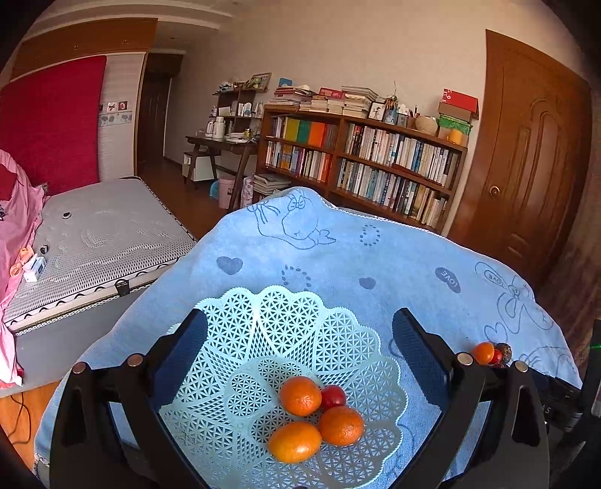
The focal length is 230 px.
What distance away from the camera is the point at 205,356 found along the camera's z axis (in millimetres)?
190

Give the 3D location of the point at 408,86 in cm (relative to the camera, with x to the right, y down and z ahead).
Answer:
(72.0, -104.1, 111.0)

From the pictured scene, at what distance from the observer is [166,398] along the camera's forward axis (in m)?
0.061

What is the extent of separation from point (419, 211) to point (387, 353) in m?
1.234

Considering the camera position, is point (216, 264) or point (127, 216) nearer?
point (216, 264)

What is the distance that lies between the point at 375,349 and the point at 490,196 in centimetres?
146.8

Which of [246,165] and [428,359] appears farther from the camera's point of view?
[246,165]

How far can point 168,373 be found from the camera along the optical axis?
0.068 metres

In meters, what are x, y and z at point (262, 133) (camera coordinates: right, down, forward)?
(-0.322, -1.018, 1.892)

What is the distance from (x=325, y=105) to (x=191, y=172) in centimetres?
210.3

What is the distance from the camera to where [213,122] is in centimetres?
221.8

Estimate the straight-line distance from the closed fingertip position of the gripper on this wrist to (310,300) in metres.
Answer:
0.127

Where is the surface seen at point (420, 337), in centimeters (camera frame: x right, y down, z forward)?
(5.2, 3.9, 8.3)

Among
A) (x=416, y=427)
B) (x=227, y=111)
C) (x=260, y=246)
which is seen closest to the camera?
(x=416, y=427)

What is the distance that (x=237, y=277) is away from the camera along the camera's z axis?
0.281 meters

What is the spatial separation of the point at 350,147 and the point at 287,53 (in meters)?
1.316

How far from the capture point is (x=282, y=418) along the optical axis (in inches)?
6.79

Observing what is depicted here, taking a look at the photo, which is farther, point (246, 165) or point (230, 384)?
point (246, 165)

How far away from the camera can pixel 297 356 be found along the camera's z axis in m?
0.239

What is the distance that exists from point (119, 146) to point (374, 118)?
3.253 metres

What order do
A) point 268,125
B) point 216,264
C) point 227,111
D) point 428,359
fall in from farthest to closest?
point 227,111 → point 268,125 → point 216,264 → point 428,359

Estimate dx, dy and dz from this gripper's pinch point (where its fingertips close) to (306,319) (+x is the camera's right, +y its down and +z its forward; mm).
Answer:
(9, 47, 123)

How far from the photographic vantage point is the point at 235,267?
0.955 ft

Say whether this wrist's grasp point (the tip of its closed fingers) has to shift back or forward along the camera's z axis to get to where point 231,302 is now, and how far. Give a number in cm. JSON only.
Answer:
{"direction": "forward", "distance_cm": 9.4}

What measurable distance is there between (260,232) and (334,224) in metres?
0.209

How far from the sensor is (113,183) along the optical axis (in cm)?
160.1

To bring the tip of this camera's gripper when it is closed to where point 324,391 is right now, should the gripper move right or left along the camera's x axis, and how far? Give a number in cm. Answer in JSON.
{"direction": "right", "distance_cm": 2.5}
